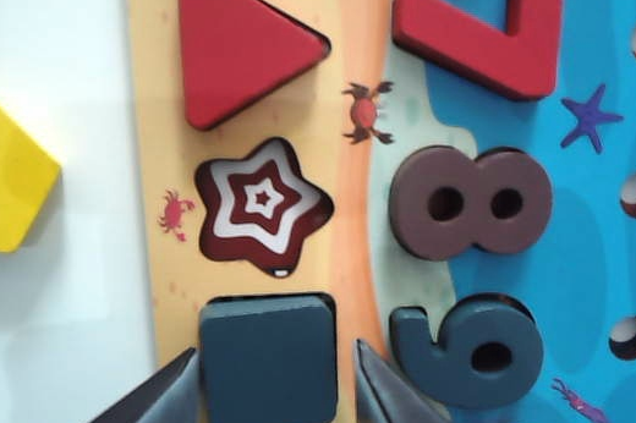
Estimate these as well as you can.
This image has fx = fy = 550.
the cube @ (269, 364) ↔ the tan puzzle board @ (174, 274) distance:
3.7 centimeters
the cube @ (269, 364) z distance from camera:
12.3 centimeters
the star cut-out @ (264, 207) width:
3.2 centimeters
camera depth of the tan puzzle board @ (174, 274):
14.1 centimeters
the star cut-out @ (264, 207) camera distance:
14.2 centimeters
